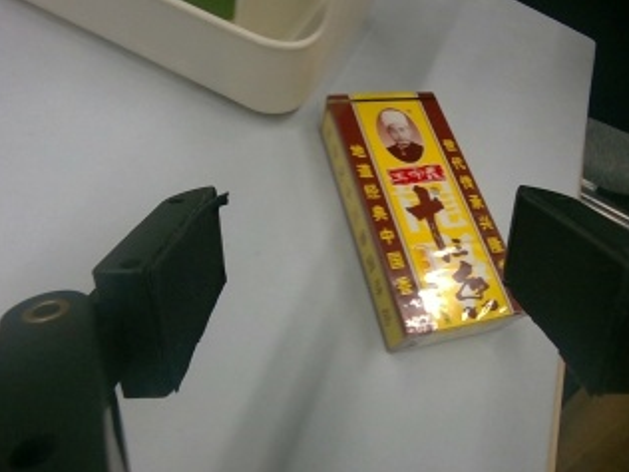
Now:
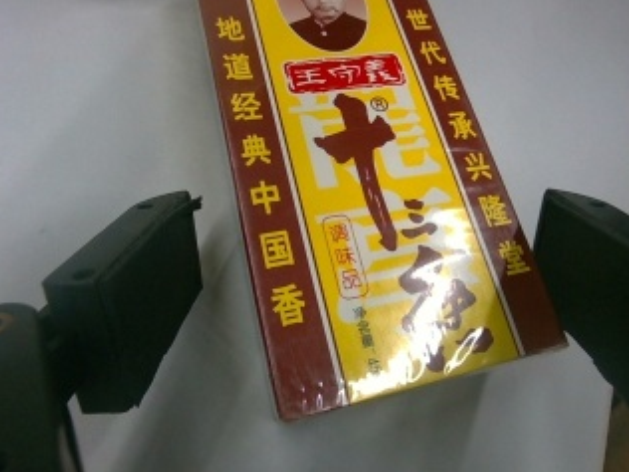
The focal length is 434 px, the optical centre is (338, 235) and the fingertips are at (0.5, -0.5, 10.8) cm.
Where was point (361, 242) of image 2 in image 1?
[433, 258]
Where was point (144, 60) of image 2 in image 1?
[295, 161]
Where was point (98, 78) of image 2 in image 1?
[272, 172]
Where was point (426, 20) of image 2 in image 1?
[454, 146]
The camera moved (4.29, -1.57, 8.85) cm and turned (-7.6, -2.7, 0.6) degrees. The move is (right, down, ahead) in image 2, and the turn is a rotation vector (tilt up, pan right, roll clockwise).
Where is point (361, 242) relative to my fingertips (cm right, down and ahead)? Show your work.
Same point in image 1: (433, 258)
Lens distortion: small
Without the rotation = (433, 258) rotated by (7.6, 2.7, -0.6) degrees = (455, 199)
Disparity in x = 455 - 361 = 94 px
Pixels from centre = 455 - 338 = 117 px
Depth = (focal length · move right - pixels from centre · move ahead) / disparity = (434 · 4.29 - 117 · 8.85) / 94 = (1861.86 - 1035.45) / 94 = 826.41 / 94 = 8.8 cm
Right of the camera = (x - centre x) · depth / focal length = (361 - 338) · 8.8 / 434 = 0.5 cm
Down from the camera = (y - centre y) · depth / focal length = (242 - 235) · 8.8 / 434 = 0.1 cm
Offset = (right, down, depth) - fingertips = (0.5, 0.1, 8.8) - (0.5, -0.5, 10.8) = (0.0, 0.6, -2.0) cm
Between the fingers? yes
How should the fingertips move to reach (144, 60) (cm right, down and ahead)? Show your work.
Same point in image 1: (295, 161)
Lens distortion: small
Without the rotation = (295, 161) rotated by (7.6, 2.7, -0.6) degrees = (313, 101)
Disparity in x = 313 - 144 = 169 px
Pixels from centre = 313 - 338 = -25 px
Depth = (focal length · move right - pixels from centre · move ahead) / disparity = (434 · 4.29 - (-25) · 8.85) / 169 = (1861.86 - (-221.25)) / 169 = 2083.11 / 169 = 12.3 cm
Right of the camera = (x - centre x) · depth / focal length = (144 - 338) · 12.3 / 434 = -5.5 cm
Down from the camera = (y - centre y) · depth / focal length = (60 - 235) · 12.3 / 434 = -5.0 cm
Offset = (right, down, depth) - fingertips = (-5.5, -5.0, 12.3) - (0.5, -0.5, 10.8) = (-6.0, -4.5, 1.5) cm
Between the fingers? no
